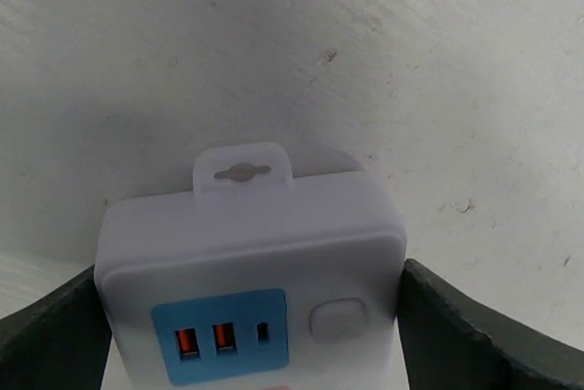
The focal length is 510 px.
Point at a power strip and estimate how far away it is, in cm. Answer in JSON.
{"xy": [248, 286], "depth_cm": 12.4}
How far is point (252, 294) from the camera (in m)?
0.12
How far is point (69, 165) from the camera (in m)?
0.13
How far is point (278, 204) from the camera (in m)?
0.13
